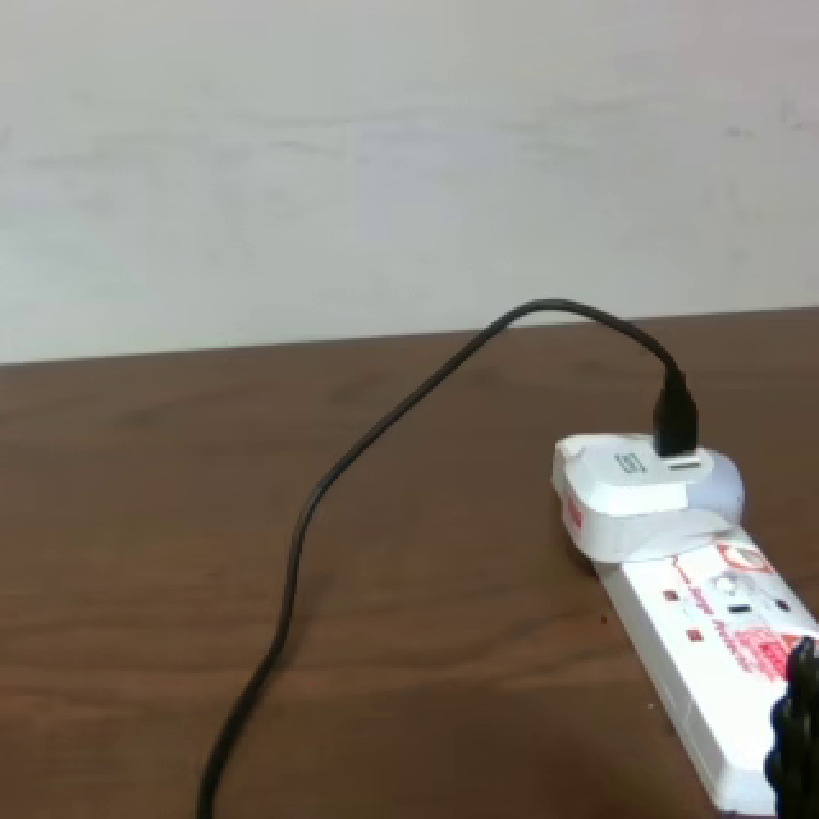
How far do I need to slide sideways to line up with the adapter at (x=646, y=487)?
Right by 0.119 meters.
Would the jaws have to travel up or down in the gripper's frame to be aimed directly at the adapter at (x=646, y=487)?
Down.
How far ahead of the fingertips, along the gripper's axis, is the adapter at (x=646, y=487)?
0.223 meters.
